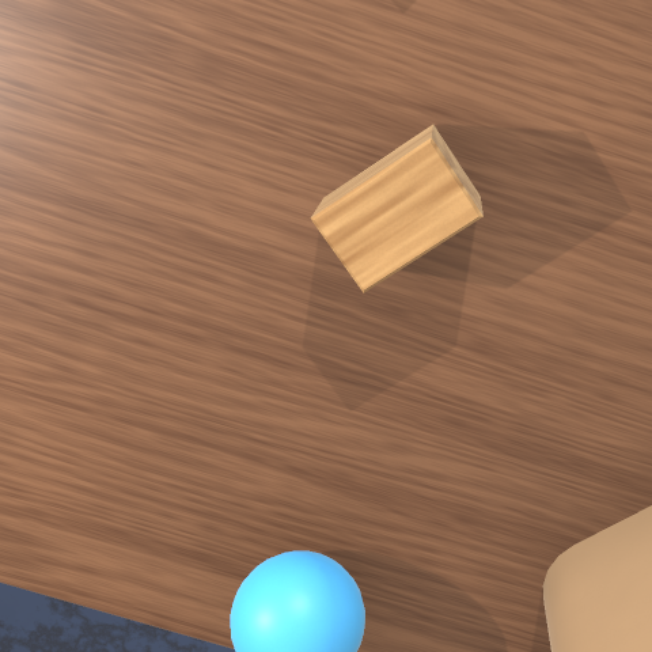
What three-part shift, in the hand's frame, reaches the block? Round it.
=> Right 0 cm, up 0 cm and forward 24 cm.
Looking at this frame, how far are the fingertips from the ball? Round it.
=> 28 cm.
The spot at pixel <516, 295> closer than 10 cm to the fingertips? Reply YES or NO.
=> NO.
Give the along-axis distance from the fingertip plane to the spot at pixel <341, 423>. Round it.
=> 28 cm.
